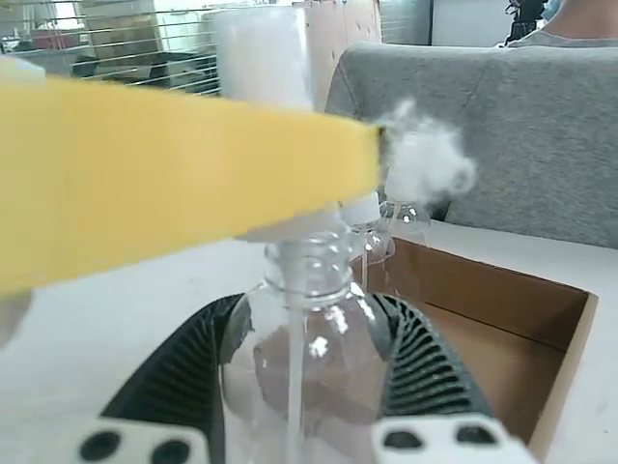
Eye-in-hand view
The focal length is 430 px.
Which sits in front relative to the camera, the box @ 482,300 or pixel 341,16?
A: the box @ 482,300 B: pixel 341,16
A: the box @ 482,300
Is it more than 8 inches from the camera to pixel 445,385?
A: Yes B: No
B: No
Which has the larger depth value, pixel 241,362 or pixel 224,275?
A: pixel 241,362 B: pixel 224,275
B: pixel 224,275
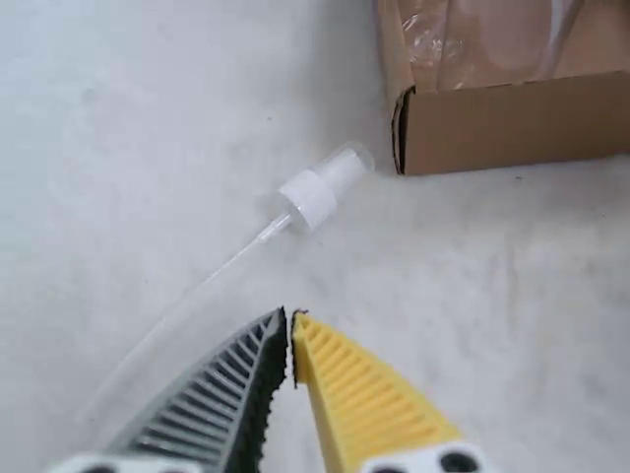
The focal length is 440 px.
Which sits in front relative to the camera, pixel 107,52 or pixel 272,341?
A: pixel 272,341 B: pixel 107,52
A: pixel 272,341
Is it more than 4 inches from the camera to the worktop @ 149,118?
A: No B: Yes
B: Yes
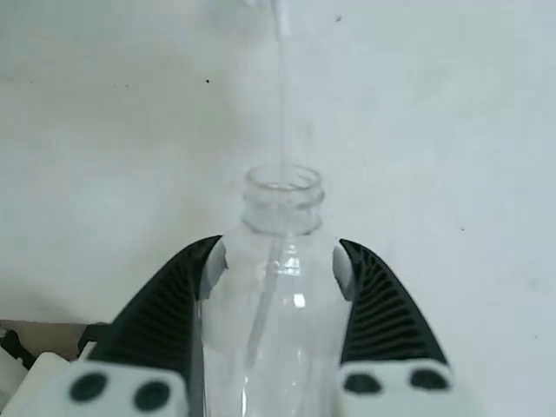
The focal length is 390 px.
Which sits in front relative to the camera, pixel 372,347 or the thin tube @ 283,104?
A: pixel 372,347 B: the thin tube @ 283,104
A: pixel 372,347
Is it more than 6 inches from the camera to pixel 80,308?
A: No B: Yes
B: Yes
